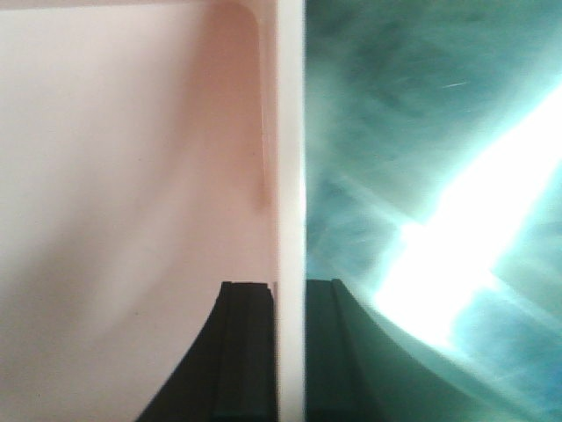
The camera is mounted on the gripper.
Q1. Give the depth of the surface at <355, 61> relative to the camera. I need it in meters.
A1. 0.204

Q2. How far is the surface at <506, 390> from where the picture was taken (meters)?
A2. 0.196

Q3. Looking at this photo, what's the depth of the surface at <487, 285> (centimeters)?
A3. 19.8

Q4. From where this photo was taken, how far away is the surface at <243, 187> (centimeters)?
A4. 16.1

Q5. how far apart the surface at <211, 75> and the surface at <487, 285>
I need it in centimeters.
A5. 15.1

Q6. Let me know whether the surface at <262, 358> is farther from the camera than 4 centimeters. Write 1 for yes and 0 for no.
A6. 1

